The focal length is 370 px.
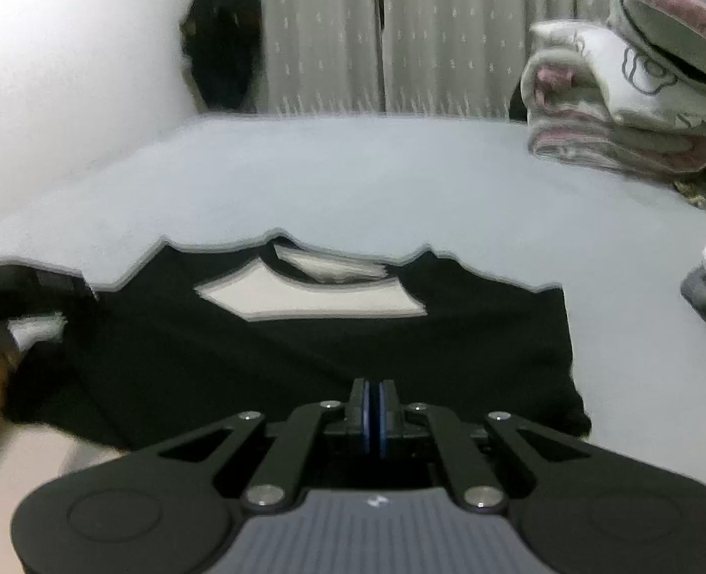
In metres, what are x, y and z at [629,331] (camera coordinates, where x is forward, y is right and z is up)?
(0.221, 0.205, -0.032)

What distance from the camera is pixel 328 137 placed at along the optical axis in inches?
35.71

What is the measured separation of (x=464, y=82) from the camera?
1.935 m

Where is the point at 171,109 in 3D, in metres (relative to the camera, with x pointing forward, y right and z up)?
(2.022, -1.188, 1.149)

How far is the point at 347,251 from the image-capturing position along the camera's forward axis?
0.348 m

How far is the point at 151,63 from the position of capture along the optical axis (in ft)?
5.732

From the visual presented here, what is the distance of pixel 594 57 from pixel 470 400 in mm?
809

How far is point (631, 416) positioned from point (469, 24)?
2.321 metres

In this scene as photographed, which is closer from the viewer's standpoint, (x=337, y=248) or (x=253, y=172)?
(x=337, y=248)

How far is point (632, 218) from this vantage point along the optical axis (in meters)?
0.405

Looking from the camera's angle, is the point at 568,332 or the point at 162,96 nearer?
the point at 568,332

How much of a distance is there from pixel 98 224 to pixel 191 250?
11.64 inches

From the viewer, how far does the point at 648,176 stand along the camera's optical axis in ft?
1.937

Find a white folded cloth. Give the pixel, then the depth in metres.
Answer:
(641,73), 0.479 metres

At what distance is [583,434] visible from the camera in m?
0.147

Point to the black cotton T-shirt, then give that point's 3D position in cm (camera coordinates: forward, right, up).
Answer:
(321,346), at (22.5, -2.0, -3.6)

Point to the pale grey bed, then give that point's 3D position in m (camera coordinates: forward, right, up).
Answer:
[421, 181], at (0.538, 0.101, 0.159)

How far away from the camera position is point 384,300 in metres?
0.271

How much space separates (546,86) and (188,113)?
227.6cm
